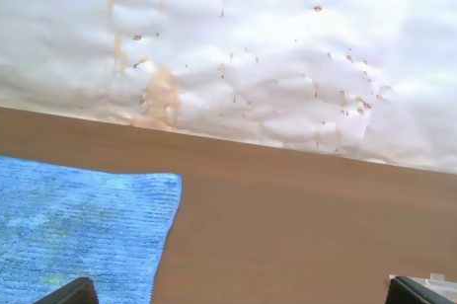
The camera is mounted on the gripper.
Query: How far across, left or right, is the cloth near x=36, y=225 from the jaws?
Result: Left: 22.6 cm
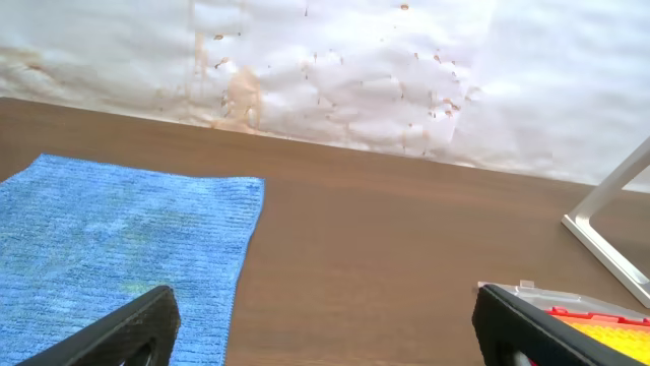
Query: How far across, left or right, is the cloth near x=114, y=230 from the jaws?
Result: Left: 22.7 cm
